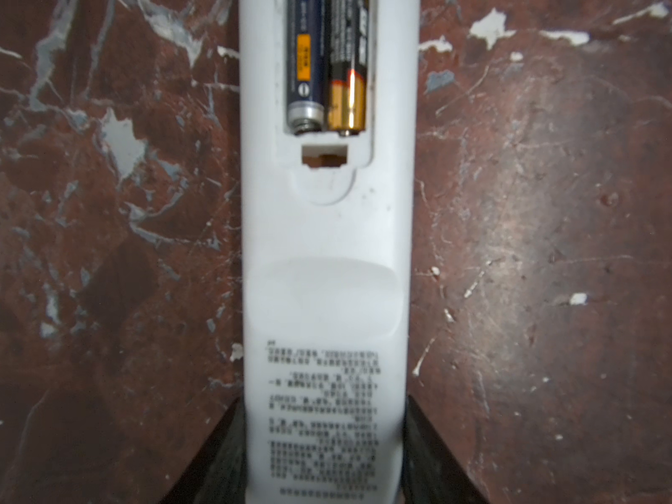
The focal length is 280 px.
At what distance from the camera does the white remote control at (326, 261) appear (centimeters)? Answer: Around 7.5 centimeters.
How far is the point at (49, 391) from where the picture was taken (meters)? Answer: Around 0.104 meters.
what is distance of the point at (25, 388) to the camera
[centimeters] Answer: Around 10.4 centimeters.
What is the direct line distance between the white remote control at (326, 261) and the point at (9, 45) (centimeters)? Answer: Around 13.2 centimeters.
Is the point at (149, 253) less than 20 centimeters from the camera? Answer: Yep.
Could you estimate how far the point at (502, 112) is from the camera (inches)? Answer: Around 3.5 inches.
